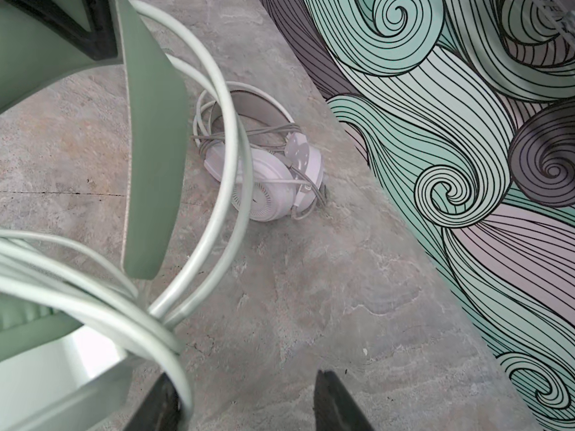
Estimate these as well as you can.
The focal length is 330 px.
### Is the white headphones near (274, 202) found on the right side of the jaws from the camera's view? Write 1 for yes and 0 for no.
1

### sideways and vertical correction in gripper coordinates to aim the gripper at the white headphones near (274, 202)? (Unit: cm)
right 3.9 / down 10.4

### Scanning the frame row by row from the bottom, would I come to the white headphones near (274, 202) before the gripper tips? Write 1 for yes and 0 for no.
0

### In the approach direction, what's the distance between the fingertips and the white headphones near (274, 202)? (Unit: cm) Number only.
30.9

